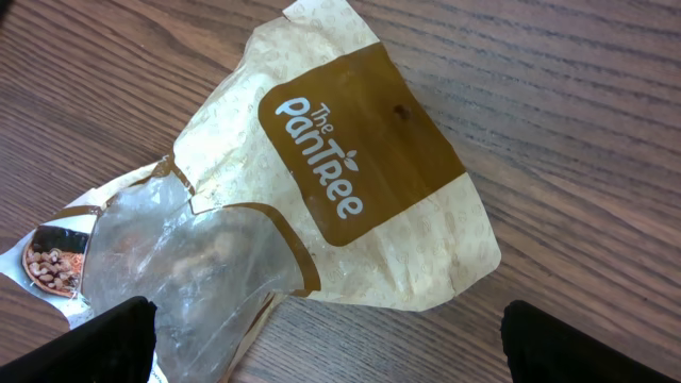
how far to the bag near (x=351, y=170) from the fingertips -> Something like 5.5 centimeters.
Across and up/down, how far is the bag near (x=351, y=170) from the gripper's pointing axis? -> It's 0.5 centimeters right and 2.4 centimeters up.
